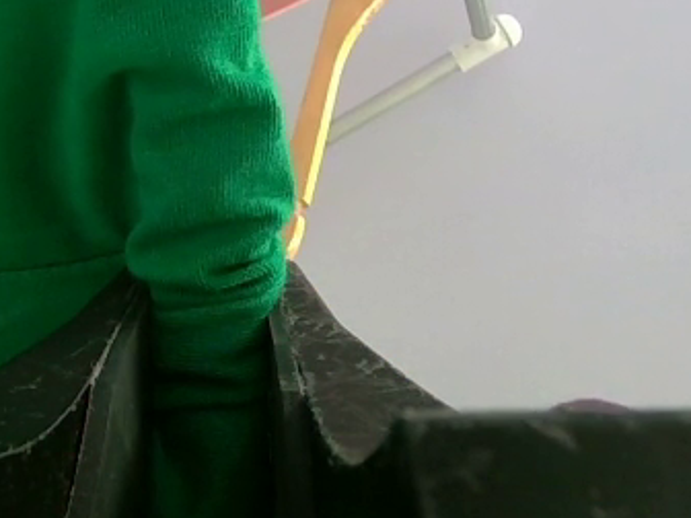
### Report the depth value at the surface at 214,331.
10.4 cm

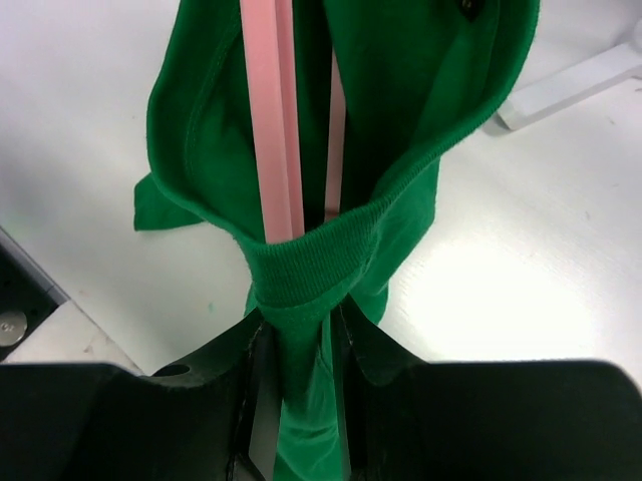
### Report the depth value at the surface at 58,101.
41.4 cm

